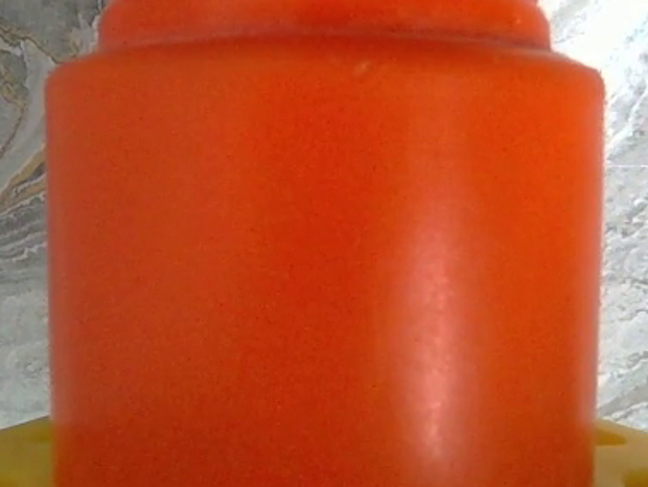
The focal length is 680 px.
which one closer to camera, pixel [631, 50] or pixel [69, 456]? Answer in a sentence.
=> In the depth comparison of pixel [631, 50] and pixel [69, 456], the closer one is pixel [69, 456].
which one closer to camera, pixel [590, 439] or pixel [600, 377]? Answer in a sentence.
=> In the depth comparison of pixel [590, 439] and pixel [600, 377], the closer one is pixel [590, 439].
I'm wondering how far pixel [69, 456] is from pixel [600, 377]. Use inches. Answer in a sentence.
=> The distance separating pixel [600, 377] and pixel [69, 456] is roughly 5.1 in.
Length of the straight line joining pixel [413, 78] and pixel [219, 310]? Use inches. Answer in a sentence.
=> The real-world distance between pixel [413, 78] and pixel [219, 310] is approximately 0.9 in.
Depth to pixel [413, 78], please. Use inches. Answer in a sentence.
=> From where the picture was taken, pixel [413, 78] is about 2.0 in away.
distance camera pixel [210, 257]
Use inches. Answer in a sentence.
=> Pixel [210, 257] sits 2.1 in from the camera.
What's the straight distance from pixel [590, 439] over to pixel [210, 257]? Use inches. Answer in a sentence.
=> The actual distance between pixel [590, 439] and pixel [210, 257] is close to 1.6 in.
